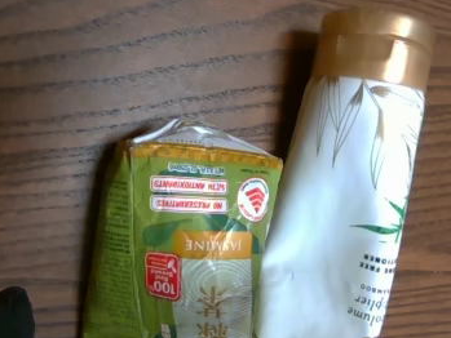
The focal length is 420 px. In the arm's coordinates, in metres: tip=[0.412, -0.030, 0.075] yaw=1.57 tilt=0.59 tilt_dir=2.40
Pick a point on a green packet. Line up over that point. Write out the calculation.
Green packet: pixel (194, 179)
Spot straight below the gripper: (192, 268)
Offset right in the picture ≈ 0.002 m
Offset up in the picture ≈ 0.028 m
Picture right, in the arm's axes = (cos(yaw), sin(yaw)) = (cos(1.57), sin(1.57)) = (0.001, 1.000)
Picture up, in the arm's axes = (-sin(yaw), cos(yaw)) = (-1.000, 0.001)
Move = offset right × picture right + offset up × picture up = 0.002 × (0.001, 1.000) + 0.028 × (-1.000, 0.001) = (-0.028, 0.002) m
Target = tip + move = (0.412, -0.030) + (-0.028, 0.002) = (0.384, -0.028) m
Distance to move = √((-0.028)² + 0.002²) = 0.028 m
Lined up before the move (within 0.02 m)? 0.028 ≥ 0.02, so no
